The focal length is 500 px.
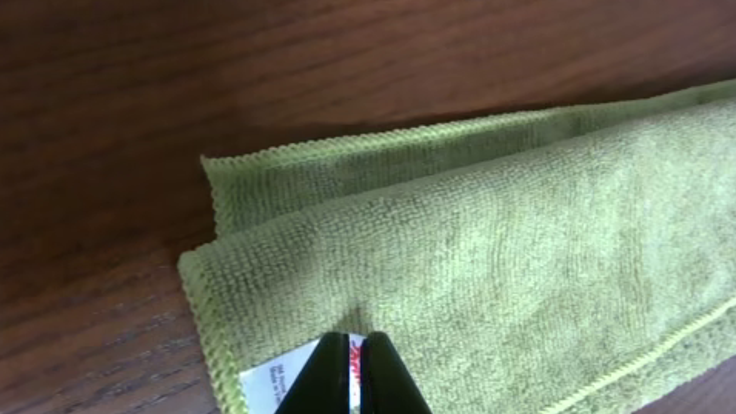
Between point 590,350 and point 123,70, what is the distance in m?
0.167

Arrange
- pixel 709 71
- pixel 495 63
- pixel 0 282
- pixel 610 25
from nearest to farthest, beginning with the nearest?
pixel 0 282
pixel 495 63
pixel 610 25
pixel 709 71

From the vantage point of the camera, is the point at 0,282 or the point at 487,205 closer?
the point at 0,282

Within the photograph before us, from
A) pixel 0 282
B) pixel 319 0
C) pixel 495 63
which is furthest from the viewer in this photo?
pixel 495 63

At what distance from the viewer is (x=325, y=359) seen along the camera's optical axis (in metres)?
0.080

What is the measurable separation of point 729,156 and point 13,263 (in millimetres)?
239

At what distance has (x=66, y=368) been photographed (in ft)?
0.382

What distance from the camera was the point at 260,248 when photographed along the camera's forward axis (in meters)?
0.116

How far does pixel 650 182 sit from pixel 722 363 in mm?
111

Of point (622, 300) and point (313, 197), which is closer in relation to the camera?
point (313, 197)

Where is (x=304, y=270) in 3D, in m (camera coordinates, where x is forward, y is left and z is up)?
(0.120, 0.015, -0.015)

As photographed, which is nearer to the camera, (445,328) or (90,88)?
(90,88)

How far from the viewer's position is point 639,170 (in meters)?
0.171

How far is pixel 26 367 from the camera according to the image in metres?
0.113

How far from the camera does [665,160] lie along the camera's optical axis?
0.581 feet

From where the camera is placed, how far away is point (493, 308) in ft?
0.508

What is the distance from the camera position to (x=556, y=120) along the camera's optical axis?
6.87 inches

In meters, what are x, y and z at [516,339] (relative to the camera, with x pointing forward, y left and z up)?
(0.160, -0.046, -0.041)

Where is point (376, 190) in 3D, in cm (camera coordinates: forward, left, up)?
(13.6, -0.2, 0.5)

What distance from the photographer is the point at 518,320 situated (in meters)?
0.160

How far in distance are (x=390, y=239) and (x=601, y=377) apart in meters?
0.099

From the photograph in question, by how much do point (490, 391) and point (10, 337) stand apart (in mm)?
130

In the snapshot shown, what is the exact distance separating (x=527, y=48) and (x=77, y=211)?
5.90 inches
